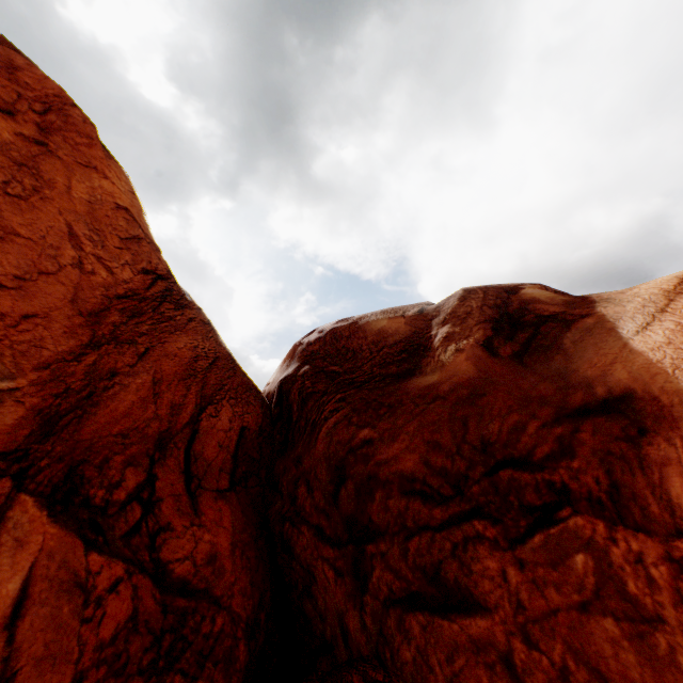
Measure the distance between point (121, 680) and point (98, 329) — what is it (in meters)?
6.64

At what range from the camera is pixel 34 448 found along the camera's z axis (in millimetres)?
5730

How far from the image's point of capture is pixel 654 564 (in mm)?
4789

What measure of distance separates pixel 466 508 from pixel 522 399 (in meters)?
2.63

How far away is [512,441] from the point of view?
6.70 meters

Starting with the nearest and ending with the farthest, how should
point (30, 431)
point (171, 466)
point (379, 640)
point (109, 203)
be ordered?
point (30, 431), point (379, 640), point (171, 466), point (109, 203)

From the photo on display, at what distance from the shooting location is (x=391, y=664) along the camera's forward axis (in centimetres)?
658

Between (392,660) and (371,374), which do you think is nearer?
(392,660)

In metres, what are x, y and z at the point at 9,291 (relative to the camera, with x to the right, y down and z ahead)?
(-6.71, -1.00, 6.89)

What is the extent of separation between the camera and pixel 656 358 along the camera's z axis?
6.33 meters

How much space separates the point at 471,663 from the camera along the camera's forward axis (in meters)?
5.77

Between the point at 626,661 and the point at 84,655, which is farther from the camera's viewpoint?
the point at 84,655

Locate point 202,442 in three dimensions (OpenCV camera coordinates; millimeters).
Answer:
(-3772, 2732, 9250)

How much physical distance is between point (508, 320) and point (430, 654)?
7613mm

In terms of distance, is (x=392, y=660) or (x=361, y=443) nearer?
(x=392, y=660)

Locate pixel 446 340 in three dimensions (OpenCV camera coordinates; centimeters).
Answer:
(302, -2, 982)

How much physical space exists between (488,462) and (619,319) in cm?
441

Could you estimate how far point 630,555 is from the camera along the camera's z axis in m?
4.98

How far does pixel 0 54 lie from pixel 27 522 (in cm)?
1093

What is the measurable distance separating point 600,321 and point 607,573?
17.1 feet

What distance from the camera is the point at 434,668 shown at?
6.10 metres

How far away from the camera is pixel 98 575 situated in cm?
539

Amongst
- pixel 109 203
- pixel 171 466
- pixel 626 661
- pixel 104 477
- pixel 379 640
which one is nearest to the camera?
pixel 626 661
